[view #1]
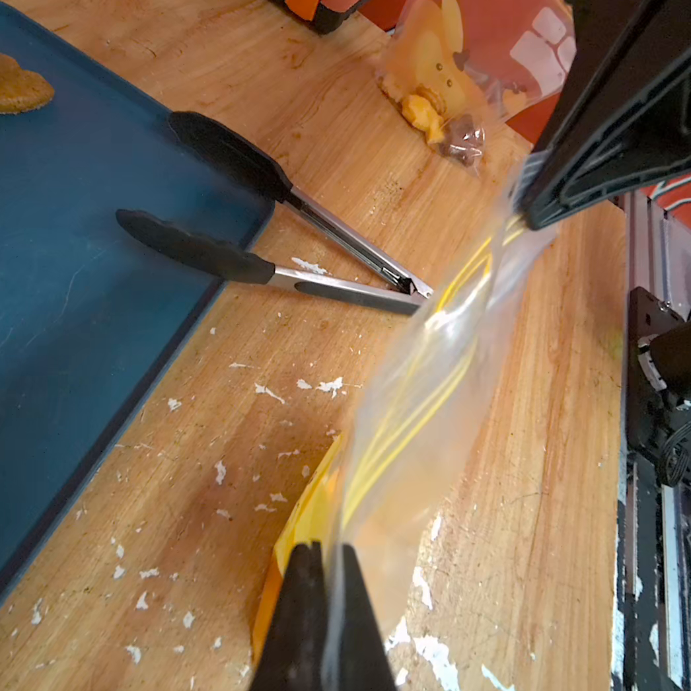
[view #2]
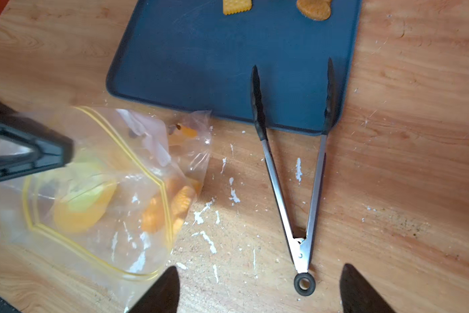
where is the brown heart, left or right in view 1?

Left

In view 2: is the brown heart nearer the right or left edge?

Right

